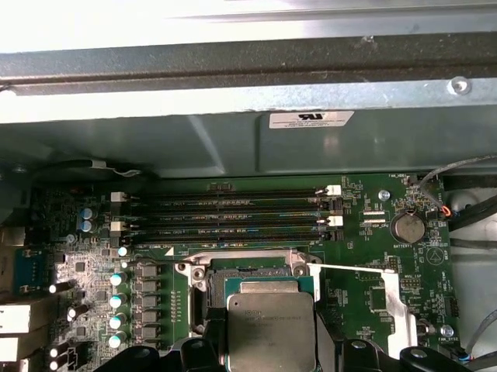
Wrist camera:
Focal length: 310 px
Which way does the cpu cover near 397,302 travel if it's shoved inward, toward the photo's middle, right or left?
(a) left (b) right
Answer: a
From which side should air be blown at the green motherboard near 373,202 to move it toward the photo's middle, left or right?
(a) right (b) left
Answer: a
